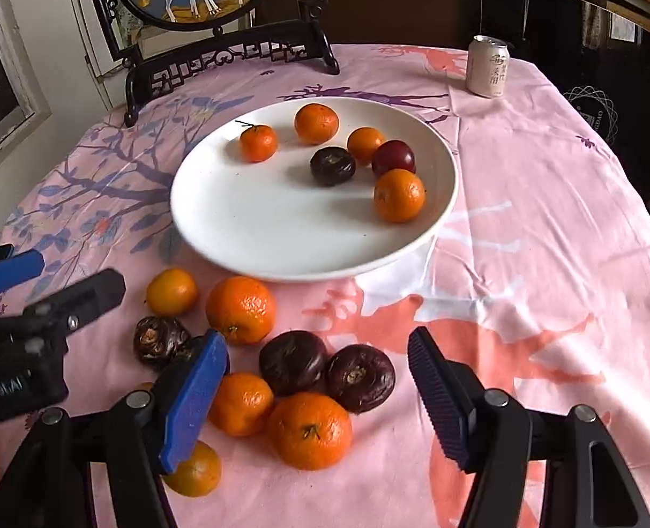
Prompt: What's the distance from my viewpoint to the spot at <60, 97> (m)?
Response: ~0.915 metres

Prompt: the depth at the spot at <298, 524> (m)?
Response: ~0.141 metres

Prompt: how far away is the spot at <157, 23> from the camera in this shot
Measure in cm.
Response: ~40.0 centimetres

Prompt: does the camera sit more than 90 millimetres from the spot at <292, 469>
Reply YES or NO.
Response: YES

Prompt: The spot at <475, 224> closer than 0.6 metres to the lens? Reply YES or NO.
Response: YES

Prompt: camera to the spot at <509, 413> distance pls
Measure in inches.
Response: ~2.7 inches

